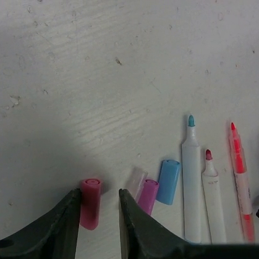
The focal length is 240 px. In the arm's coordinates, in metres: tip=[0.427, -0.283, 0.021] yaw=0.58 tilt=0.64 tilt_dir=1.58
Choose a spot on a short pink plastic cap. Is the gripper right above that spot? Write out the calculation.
Short pink plastic cap: at (90, 205)
Spot straight below the gripper: (102, 189)
Offset right in the image: about -0.009 m
Offset up in the image: about -0.008 m
Image right, in the arm's axes = (cos(yaw), sin(yaw)) = (cos(0.58), sin(0.58)) = (0.836, 0.548)
Image up, in the arm's axes = (-sin(yaw), cos(yaw)) = (-0.548, 0.836)
Move = offset right * image right + offset up * image up = -0.009 * (0.836, 0.548) + (-0.008) * (-0.548, 0.836) = (-0.003, -0.012) m
New position = tip + move = (0.427, -0.283) + (-0.003, -0.012) = (0.424, -0.295) m
Distance to move = sqrt((-0.003)^2 + (-0.012)^2) = 0.012 m
Lined up (within 0.02 m)? 0.012 < 0.02, so yes
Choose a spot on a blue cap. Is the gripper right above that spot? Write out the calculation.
Blue cap: at (167, 182)
Spot straight below the gripper: (102, 189)
Offset right in the image: about 0.049 m
Offset up in the image: about -0.003 m
Image right, in the arm's axes = (cos(yaw), sin(yaw)) = (cos(0.58), sin(0.58)) = (0.836, 0.548)
Image up, in the arm's axes = (-sin(yaw), cos(yaw)) = (-0.548, 0.836)
Move = offset right * image right + offset up * image up = 0.049 * (0.836, 0.548) + (-0.003) * (-0.548, 0.836) = (0.043, 0.024) m
New position = tip + move = (0.427, -0.283) + (0.043, 0.024) = (0.470, -0.259) m
Distance to move = sqrt(0.043^2 + 0.024^2) = 0.049 m
Lined up (within 0.02 m)? 0.049 >= 0.02, so no
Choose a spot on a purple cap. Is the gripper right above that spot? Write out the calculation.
Purple cap: at (148, 196)
Spot straight below the gripper: (102, 189)
Offset right in the image: about 0.034 m
Offset up in the image: about -0.012 m
Image right, in the arm's axes = (cos(yaw), sin(yaw)) = (cos(0.58), sin(0.58)) = (0.836, 0.548)
Image up, in the arm's axes = (-sin(yaw), cos(yaw)) = (-0.548, 0.836)
Move = offset right * image right + offset up * image up = 0.034 * (0.836, 0.548) + (-0.012) * (-0.548, 0.836) = (0.035, 0.009) m
New position = tip + move = (0.427, -0.283) + (0.035, 0.009) = (0.462, -0.274) m
Distance to move = sqrt(0.035^2 + 0.009^2) = 0.036 m
Lined up (within 0.02 m)? 0.036 >= 0.02, so no
